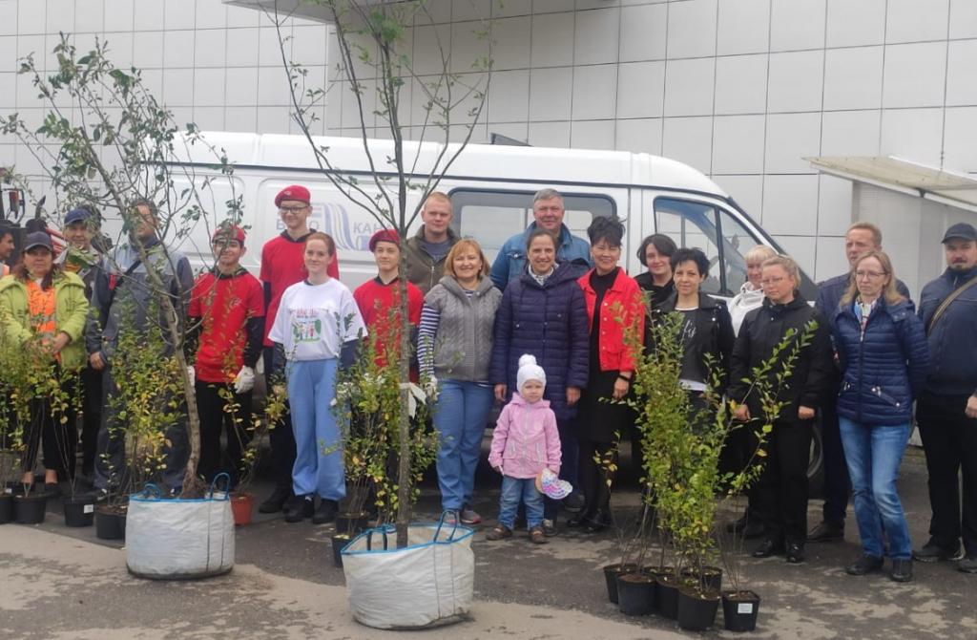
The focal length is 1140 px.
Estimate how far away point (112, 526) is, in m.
7.016
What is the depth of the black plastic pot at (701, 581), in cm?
550.8
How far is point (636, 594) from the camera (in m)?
5.578
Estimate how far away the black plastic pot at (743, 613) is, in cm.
536.3
